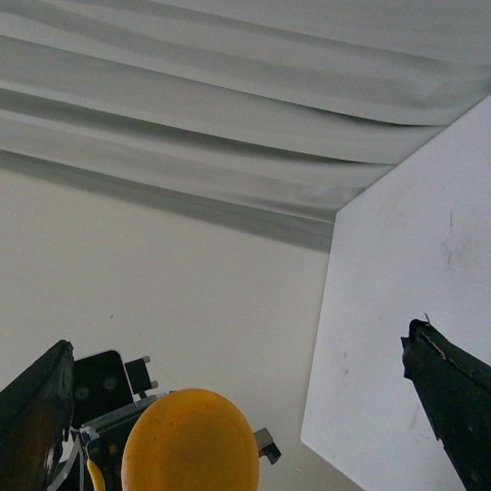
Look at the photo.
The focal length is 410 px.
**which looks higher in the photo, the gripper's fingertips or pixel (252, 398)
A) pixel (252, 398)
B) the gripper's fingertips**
B) the gripper's fingertips

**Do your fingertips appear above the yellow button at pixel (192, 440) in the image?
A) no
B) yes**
B) yes

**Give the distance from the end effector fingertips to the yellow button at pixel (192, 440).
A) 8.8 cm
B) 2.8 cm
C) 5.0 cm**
B) 2.8 cm

